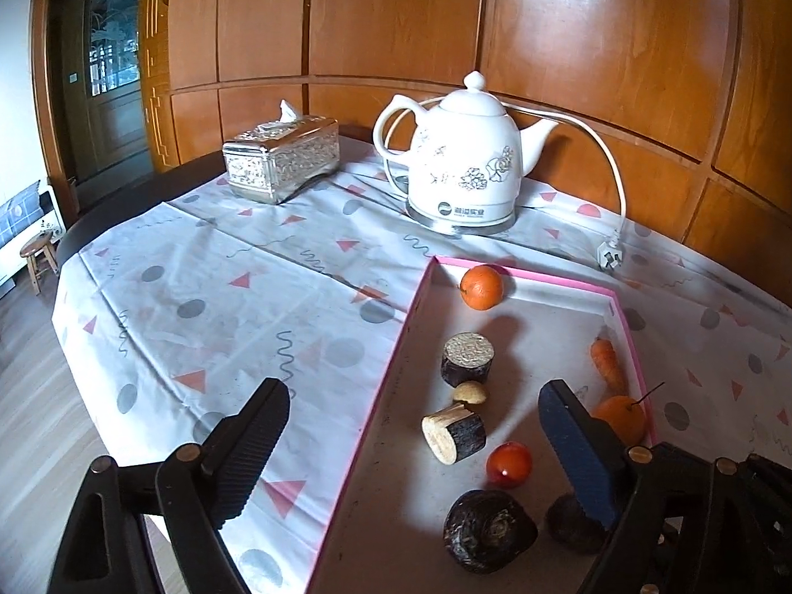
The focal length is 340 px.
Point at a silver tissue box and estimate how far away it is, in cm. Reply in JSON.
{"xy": [282, 163], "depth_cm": 44.5}
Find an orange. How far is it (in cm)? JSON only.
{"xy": [482, 287], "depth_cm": 29.0}
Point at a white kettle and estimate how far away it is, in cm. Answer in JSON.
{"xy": [464, 163], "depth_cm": 37.1}
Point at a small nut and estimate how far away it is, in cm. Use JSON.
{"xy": [470, 392], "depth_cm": 20.4}
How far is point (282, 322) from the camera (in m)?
0.279
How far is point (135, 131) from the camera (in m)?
2.469
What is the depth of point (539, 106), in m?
0.442
